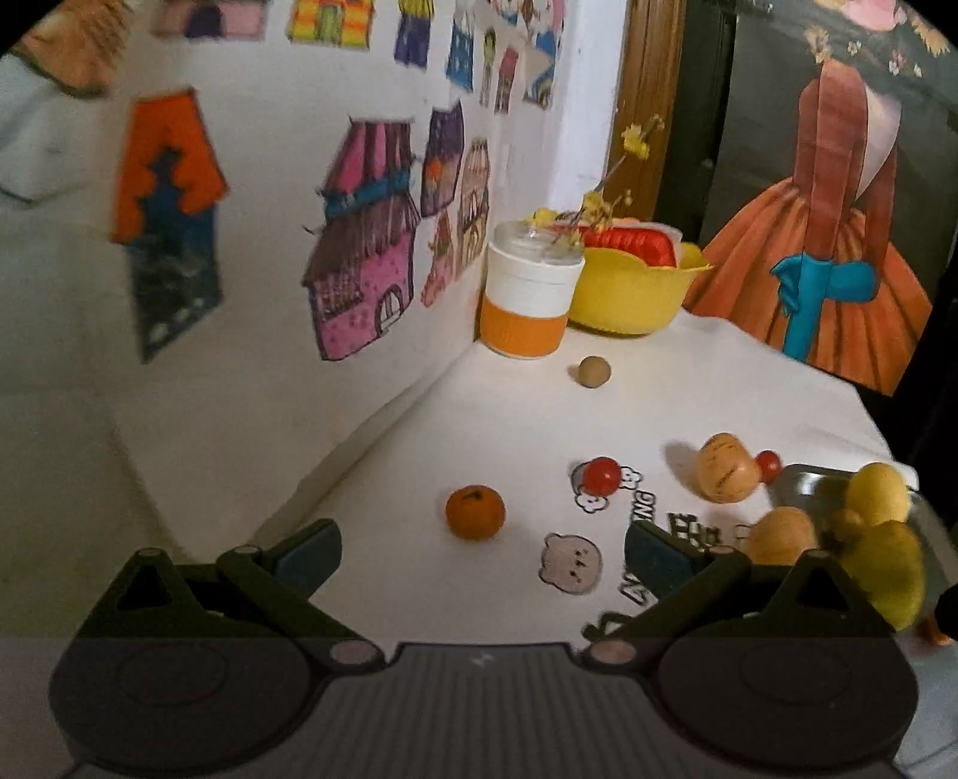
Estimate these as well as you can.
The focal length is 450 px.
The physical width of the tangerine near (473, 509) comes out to 0.03 m.
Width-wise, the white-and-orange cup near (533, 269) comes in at 0.07 m.
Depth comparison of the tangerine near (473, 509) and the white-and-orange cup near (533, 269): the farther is the white-and-orange cup.
